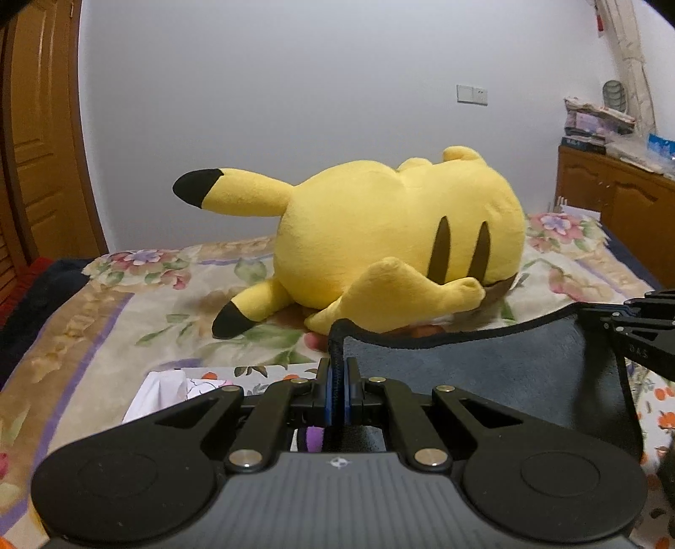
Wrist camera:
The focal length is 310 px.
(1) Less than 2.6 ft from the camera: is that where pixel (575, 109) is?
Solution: nope
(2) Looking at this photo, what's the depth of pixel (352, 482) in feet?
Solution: about 0.2 ft
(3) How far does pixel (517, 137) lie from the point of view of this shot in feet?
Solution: about 4.3 ft
